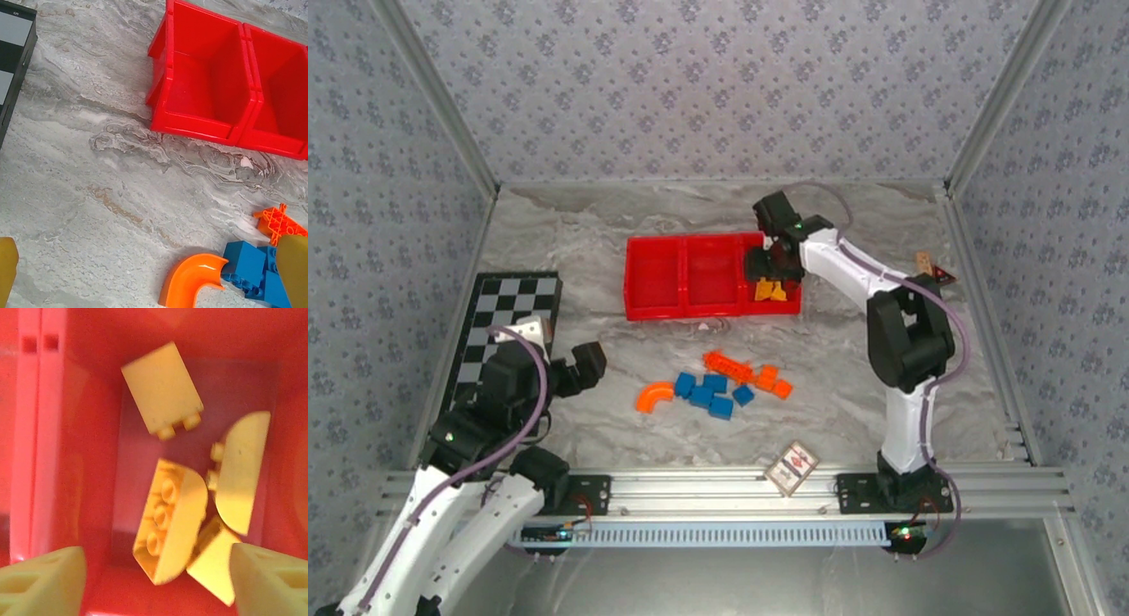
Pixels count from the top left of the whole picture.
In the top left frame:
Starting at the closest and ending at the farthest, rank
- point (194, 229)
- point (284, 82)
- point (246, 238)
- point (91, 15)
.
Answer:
point (194, 229), point (246, 238), point (91, 15), point (284, 82)

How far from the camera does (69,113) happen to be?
313 mm

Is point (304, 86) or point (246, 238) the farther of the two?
point (304, 86)

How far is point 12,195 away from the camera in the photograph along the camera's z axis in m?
0.256

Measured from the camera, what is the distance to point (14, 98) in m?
0.284

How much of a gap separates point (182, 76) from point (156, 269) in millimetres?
277

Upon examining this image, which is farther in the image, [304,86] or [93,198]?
[304,86]

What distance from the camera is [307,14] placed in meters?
0.642

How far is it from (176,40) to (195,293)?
1.137ft

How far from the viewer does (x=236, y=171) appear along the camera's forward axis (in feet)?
1.217

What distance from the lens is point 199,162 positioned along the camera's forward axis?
0.355 metres

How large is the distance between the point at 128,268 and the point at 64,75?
24.8cm

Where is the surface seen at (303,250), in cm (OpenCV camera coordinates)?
(4.5, 2.9, 8.0)

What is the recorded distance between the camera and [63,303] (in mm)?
236

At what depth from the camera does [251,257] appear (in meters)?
0.291

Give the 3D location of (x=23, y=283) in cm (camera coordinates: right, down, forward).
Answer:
(-11.9, 11.9, 23.1)

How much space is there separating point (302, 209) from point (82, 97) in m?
0.351
